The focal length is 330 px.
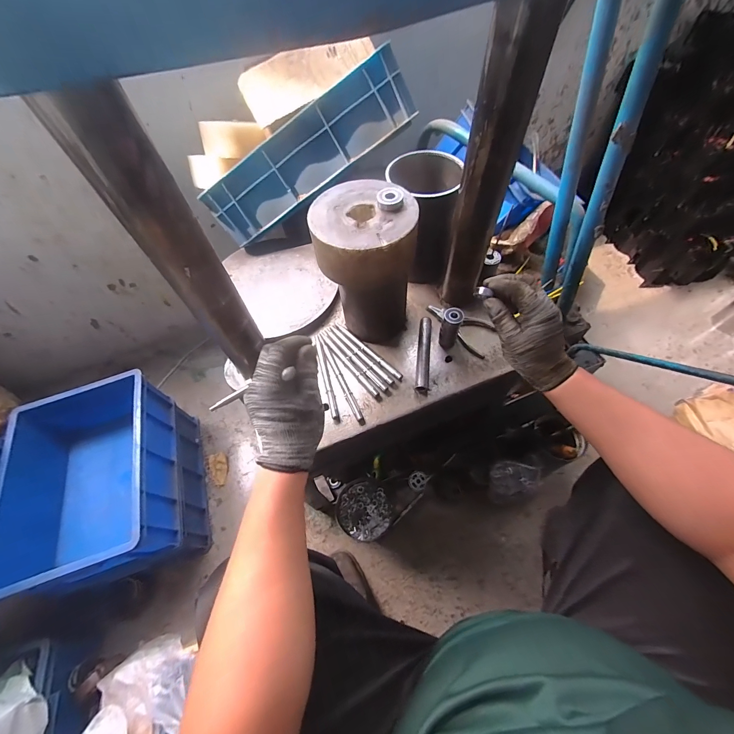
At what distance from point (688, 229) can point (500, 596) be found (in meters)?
1.26

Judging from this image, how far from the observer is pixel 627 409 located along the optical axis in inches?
14.50

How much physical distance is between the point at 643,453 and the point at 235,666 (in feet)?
1.48

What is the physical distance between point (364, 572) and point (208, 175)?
975mm

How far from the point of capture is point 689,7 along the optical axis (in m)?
1.02

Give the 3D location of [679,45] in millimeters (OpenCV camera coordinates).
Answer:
(982, -1008, 1033)

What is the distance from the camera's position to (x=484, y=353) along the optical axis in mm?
572

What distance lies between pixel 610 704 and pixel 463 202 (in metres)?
0.55

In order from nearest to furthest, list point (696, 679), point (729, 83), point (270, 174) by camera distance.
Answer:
point (696, 679) → point (270, 174) → point (729, 83)

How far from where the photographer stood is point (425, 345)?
0.56m

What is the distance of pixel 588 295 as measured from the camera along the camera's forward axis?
3.958 ft

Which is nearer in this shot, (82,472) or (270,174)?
(270,174)

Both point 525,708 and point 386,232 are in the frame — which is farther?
point 386,232

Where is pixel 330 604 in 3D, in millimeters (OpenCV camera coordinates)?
(-45, 289, 401)

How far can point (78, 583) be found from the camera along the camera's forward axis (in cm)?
64.7

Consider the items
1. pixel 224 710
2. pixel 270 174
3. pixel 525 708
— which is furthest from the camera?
pixel 270 174

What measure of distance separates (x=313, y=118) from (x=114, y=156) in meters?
0.43

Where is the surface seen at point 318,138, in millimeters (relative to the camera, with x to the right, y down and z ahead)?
(-89, -420, 605)

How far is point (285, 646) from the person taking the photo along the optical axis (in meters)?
0.30

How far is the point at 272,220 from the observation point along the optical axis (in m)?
0.67

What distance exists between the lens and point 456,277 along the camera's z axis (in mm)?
583

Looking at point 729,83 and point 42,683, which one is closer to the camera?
point 42,683

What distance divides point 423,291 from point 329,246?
283mm
